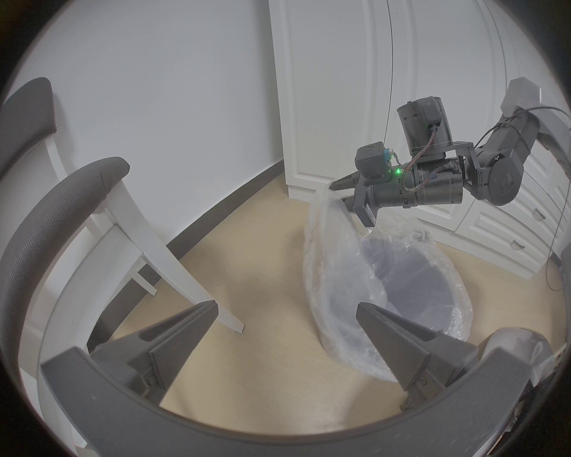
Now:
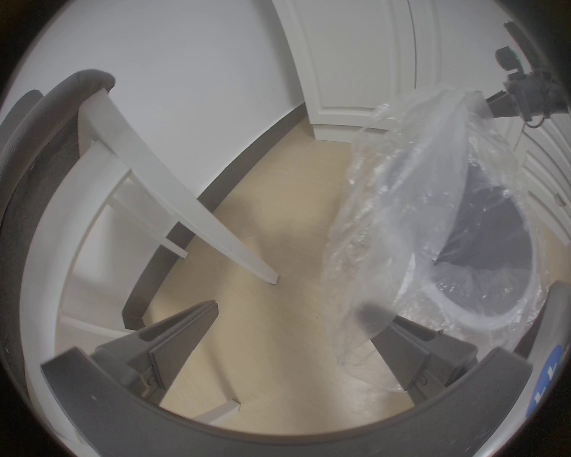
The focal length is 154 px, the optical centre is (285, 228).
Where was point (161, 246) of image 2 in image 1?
[131, 280]
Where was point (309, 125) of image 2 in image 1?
[284, 184]
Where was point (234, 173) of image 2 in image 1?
[210, 219]
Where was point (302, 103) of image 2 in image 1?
[282, 160]
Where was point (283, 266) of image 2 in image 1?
[248, 316]
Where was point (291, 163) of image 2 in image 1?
[264, 218]
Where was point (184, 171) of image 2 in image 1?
[165, 212]
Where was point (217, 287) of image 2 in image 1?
hidden
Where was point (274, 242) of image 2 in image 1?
[241, 294]
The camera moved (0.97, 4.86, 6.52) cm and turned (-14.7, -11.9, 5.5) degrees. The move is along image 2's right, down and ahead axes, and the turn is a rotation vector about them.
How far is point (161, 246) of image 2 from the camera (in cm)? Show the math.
In image 1: (131, 280)
Lens distortion: too large to triangulate
Depth by eye ≈ 44.5 cm
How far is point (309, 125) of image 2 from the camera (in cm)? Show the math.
In image 1: (284, 184)
Lens distortion: too large to triangulate
Depth by eye ≈ 78.4 cm
